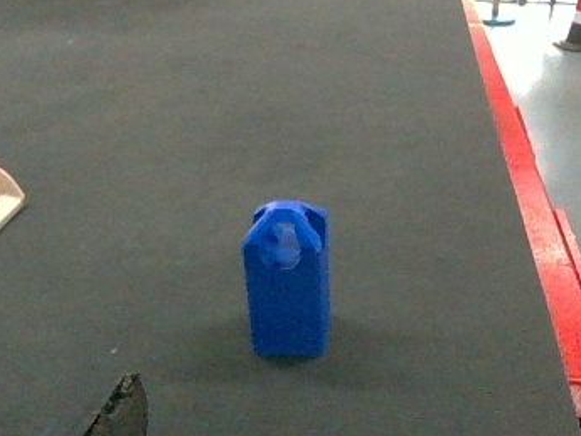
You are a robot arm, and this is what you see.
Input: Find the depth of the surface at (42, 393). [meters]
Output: ~0.416 meters.
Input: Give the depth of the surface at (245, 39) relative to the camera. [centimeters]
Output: ~112.1 centimeters.
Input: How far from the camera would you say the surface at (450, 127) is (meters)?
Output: ~0.775 meters.
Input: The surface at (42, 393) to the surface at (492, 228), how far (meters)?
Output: ~0.362 meters.
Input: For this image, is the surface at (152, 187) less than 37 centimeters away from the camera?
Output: No.
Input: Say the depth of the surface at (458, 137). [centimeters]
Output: ~74.8 centimeters.
